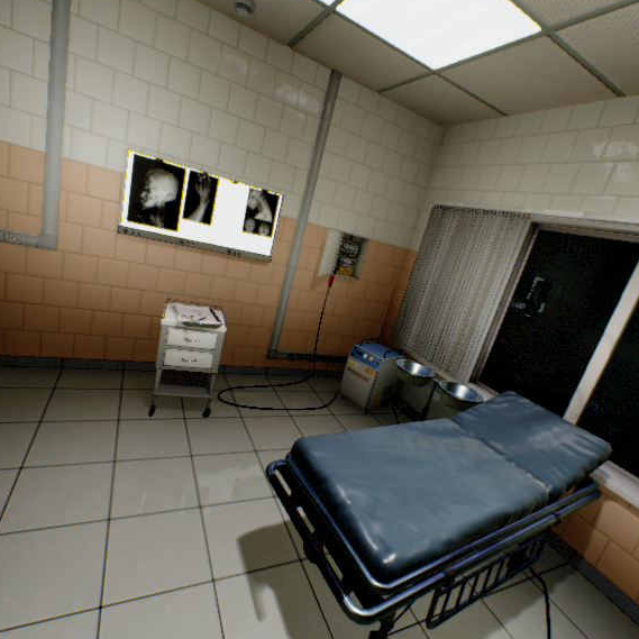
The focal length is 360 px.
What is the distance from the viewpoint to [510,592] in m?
2.22

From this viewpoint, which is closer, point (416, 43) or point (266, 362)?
point (416, 43)

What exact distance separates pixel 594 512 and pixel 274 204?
3669 millimetres

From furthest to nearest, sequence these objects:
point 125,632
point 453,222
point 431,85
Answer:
point 453,222, point 431,85, point 125,632

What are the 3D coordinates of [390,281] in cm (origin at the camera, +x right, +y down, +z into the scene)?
(93, -49, 467)

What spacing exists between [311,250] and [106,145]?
2083 mm

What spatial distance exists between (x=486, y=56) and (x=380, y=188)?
1.69 meters

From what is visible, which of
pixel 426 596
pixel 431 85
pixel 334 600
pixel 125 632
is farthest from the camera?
pixel 431 85

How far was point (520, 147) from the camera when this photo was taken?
3341 millimetres

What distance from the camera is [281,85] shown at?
134 inches

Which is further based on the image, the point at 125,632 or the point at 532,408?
the point at 532,408

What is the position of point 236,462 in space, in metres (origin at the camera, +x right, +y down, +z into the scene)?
(-0.64, 1.10, 2.76)

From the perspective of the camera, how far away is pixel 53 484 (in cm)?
218

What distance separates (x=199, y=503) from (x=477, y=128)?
169 inches

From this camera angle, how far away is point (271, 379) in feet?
14.1

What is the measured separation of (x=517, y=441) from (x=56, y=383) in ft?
12.1

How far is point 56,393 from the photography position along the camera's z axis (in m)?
3.03

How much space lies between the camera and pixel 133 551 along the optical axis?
190 cm

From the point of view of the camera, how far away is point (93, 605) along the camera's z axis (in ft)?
5.33

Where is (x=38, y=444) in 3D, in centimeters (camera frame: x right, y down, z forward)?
(-190, 85, 246)

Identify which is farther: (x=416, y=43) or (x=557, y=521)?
(x=416, y=43)

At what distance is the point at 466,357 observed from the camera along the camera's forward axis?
354 centimetres

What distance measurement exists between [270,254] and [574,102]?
292cm
